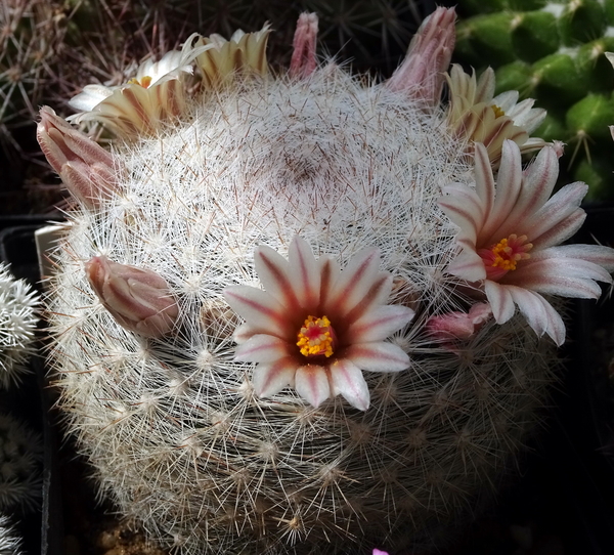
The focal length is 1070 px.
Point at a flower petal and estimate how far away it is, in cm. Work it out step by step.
Position in the image: (380, 324)
Opposite edges: (347, 336), (412, 310)
Size in pixels = sqrt((412 - 347)^2 + (336 - 310)^2) = 70 px
Real size ≈ 1.0 cm
Depth = focal length * real size / size in pixels = 1070 * 1.0 / 70 = 15.3 cm
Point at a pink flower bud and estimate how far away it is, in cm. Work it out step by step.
Position in the image: (77, 159)
Opposite edges: (40, 112), (106, 197)
Size in pixels = sqrt((106 - 40)^2 + (197 - 112)^2) = 108 px
Real size ≈ 1.8 cm
Depth = focal length * real size / size in pixels = 1070 * 1.8 / 108 = 17.8 cm
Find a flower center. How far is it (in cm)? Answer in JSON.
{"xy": [506, 255], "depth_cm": 16.5}
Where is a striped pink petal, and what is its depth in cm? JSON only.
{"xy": [378, 356], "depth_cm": 15.2}
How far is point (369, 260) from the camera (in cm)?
15.3
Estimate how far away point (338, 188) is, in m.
0.17
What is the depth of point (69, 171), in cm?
17.9
